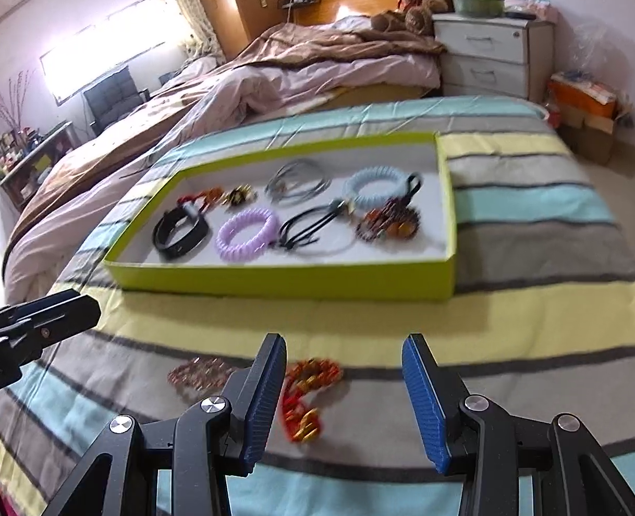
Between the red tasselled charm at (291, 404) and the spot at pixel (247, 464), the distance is 3.0 inches.
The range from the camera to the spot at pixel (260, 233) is 9.3 inches.
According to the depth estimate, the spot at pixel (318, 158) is 11.3 inches from the camera.
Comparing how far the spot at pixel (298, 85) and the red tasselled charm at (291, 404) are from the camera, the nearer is the red tasselled charm at (291, 404).
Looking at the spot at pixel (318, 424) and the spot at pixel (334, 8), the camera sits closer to the spot at pixel (318, 424).
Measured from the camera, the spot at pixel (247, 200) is 11.7 inches away.
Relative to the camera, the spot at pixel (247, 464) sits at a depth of 2.6 inches.
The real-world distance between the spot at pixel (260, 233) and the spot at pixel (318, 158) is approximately 3.9 inches.
